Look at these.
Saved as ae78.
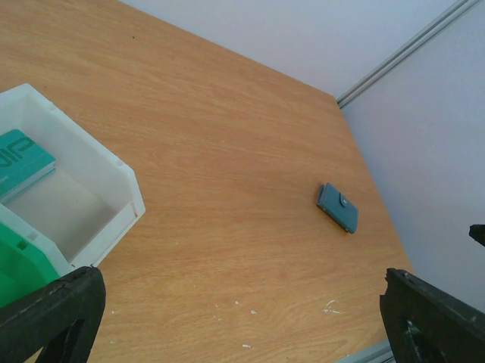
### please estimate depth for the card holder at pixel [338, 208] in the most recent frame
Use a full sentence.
The camera is separated from the card holder at pixel [338, 208] in the most recent frame by 0.648 m.

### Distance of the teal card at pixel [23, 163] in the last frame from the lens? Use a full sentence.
Looking through the camera, the teal card at pixel [23, 163] in the last frame is about 0.314 m away.

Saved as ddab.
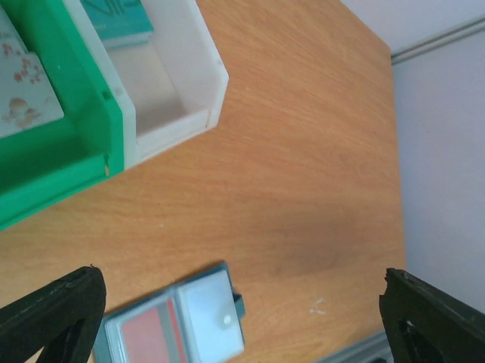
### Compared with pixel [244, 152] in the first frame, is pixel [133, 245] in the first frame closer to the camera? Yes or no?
Yes.

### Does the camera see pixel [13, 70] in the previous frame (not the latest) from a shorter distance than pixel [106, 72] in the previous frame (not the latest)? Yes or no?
Yes.

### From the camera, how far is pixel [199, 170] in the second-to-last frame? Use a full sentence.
The picture puts pixel [199, 170] in the second-to-last frame at a depth of 0.491 m.

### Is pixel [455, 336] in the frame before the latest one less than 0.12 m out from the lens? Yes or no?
Yes.

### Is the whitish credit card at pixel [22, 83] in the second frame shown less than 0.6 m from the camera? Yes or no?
Yes.

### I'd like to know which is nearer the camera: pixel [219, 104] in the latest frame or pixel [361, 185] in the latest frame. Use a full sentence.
In the depth comparison of pixel [219, 104] in the latest frame and pixel [361, 185] in the latest frame, the closer one is pixel [219, 104] in the latest frame.

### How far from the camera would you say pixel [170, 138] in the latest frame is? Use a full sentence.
The distance between the lens and pixel [170, 138] in the latest frame is 0.292 m.

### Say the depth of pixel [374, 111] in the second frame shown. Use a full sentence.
Pixel [374, 111] in the second frame shown is at a depth of 0.702 m.

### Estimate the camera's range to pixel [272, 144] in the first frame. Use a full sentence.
The camera is separated from pixel [272, 144] in the first frame by 0.650 m.

